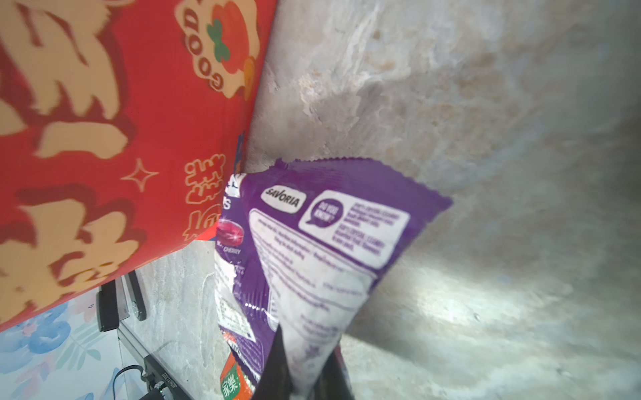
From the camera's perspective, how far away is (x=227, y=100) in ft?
0.434

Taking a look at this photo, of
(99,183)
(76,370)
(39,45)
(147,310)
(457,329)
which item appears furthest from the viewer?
(76,370)

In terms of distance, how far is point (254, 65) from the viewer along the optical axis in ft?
0.481

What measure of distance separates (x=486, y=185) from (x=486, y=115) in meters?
0.030

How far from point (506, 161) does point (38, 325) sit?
30.85 inches

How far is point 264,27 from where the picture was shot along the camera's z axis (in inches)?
5.85

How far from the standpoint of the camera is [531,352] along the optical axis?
102mm

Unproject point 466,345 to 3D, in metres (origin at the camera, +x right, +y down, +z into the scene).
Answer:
(0.085, 0.071, 0.117)

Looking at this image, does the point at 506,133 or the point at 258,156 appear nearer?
the point at 506,133

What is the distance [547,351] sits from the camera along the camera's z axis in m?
0.099

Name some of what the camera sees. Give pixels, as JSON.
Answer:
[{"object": "purple snack packet", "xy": [333, 235]}]

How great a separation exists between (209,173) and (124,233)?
0.050m

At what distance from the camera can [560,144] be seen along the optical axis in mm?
89

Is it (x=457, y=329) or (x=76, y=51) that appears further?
(x=457, y=329)

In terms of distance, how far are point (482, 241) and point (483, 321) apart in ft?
0.125

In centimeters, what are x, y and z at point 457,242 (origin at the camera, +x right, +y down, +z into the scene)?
(7.8, 2.0, 11.3)

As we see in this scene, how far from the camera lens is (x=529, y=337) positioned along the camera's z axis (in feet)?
0.333

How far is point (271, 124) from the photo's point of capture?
0.175 meters
